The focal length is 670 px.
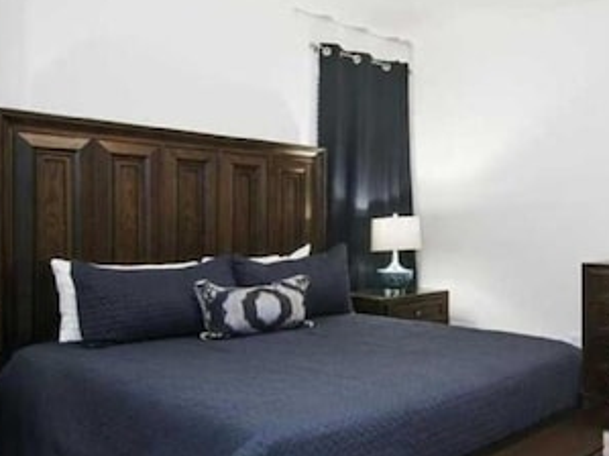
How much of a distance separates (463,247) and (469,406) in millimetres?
2711

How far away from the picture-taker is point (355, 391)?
2.12 meters

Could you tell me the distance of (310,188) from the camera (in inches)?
172

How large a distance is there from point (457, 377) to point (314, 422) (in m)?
0.68

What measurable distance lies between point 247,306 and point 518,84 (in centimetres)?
253

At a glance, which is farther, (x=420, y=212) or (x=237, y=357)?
(x=420, y=212)

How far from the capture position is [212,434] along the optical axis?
6.12ft

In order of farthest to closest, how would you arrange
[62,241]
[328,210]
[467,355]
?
[328,210], [62,241], [467,355]

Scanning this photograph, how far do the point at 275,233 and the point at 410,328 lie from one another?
126 cm

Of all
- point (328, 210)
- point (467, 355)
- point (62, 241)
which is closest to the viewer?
point (467, 355)

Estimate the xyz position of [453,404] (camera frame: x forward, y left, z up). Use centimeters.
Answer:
(215, -49, -58)

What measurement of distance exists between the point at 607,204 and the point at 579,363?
157 cm

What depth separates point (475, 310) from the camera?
15.4 feet

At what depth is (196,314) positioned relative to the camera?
3.16 metres

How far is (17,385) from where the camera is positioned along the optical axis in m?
2.88

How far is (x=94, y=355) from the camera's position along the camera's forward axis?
109 inches

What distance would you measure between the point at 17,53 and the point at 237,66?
125 cm

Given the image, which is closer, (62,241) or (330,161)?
(62,241)

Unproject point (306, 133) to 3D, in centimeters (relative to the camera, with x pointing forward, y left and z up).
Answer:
(450, -3, 63)

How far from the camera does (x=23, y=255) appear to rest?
3274mm

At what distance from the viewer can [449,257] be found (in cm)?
490

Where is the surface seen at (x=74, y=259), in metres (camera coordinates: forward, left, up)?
(3.41, 1.09, -0.15)

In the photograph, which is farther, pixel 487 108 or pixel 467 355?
pixel 487 108
